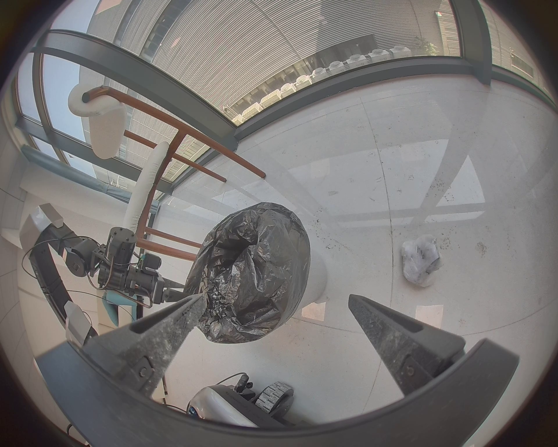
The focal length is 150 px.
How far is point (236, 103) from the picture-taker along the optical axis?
737mm

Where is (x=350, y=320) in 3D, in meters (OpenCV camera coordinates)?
(0.187, 0.249, 0.327)

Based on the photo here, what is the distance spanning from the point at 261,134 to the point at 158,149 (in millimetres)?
602

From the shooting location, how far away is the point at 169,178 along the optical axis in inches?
65.35

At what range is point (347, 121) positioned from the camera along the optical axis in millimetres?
478

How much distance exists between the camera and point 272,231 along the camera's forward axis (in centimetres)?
22.2

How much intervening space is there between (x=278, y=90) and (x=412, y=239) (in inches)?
35.21

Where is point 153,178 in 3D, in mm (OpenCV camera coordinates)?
(-339, -126, 325)

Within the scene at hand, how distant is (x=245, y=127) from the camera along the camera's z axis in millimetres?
833

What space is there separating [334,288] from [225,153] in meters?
0.578

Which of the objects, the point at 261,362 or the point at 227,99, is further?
the point at 227,99

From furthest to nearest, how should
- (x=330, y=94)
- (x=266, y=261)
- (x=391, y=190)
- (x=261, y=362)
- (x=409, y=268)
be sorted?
1. (x=330, y=94)
2. (x=261, y=362)
3. (x=391, y=190)
4. (x=409, y=268)
5. (x=266, y=261)

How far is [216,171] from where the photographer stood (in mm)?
1009

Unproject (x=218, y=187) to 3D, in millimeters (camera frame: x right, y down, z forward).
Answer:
(-382, -243, 907)

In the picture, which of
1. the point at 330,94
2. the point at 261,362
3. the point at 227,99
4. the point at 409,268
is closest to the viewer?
the point at 409,268

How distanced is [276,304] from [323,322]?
0.877 ft

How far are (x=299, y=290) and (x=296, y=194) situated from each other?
38.3 centimetres

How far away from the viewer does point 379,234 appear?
0.344 metres

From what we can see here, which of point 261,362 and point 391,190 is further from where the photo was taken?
point 261,362

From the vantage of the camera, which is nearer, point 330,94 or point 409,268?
point 409,268

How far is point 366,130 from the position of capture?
1.395 feet

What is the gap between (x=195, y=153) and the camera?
3.914ft

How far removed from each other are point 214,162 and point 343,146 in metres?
1.005
